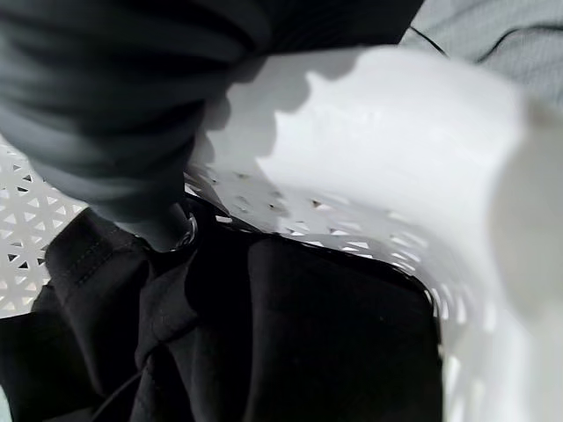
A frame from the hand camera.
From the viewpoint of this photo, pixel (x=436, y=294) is 8.8cm away.
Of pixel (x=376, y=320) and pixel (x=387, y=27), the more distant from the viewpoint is pixel (x=376, y=320).
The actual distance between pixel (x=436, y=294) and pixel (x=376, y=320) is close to 2.0cm.
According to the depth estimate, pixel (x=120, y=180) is 6.4cm from the camera.
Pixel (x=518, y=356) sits 6.9cm from the camera.
